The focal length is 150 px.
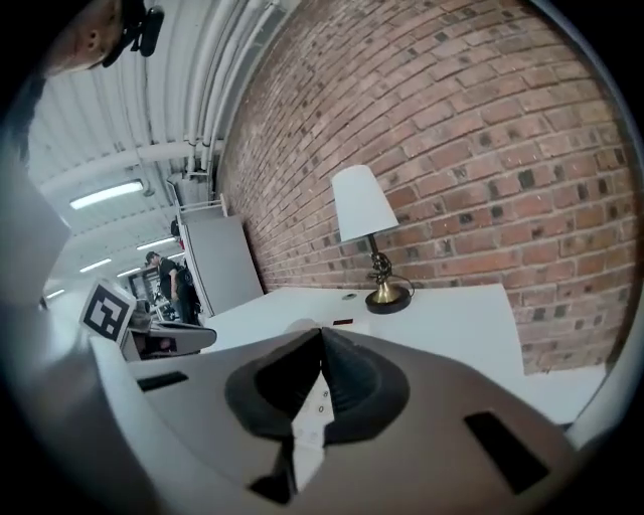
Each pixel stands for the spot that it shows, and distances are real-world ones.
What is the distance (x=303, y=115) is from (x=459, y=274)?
865 millimetres

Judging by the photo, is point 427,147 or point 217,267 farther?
point 217,267

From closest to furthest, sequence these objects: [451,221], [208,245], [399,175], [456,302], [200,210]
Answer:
[456,302]
[451,221]
[399,175]
[208,245]
[200,210]

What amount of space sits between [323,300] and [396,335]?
1.229 feet

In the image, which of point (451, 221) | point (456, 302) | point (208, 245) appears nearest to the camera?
point (456, 302)

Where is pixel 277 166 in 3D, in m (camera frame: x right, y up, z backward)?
(-0.259, 0.516, -0.791)

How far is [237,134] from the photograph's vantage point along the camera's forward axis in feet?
3.626

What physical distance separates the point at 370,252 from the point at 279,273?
0.802m

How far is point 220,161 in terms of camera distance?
1.700m

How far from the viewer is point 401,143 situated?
346 millimetres

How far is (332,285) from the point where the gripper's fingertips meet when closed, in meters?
0.636

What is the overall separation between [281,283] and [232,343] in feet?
2.414

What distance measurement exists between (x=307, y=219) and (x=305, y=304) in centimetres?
39.9

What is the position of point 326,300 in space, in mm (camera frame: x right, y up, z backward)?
(19, -184, -604)

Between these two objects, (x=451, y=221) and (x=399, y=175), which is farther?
(x=399, y=175)

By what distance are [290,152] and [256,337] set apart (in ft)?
2.745

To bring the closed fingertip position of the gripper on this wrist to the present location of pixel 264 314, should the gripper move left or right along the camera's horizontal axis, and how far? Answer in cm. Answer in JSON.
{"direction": "left", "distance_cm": 26.1}

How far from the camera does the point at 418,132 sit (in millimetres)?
304

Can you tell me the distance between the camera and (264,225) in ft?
3.653

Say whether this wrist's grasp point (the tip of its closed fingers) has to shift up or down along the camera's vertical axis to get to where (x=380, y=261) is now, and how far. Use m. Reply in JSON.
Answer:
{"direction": "up", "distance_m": 0.037}

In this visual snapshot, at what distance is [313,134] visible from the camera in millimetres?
549

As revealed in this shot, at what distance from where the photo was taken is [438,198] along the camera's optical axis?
0.332 metres

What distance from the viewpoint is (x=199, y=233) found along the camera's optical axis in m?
1.110

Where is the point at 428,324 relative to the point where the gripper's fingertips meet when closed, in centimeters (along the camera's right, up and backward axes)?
(22.7, -9.0, -15.4)

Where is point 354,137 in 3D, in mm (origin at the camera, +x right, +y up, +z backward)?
(112, 403, -436)

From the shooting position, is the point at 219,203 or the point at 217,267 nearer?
the point at 217,267

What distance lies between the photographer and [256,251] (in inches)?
55.32
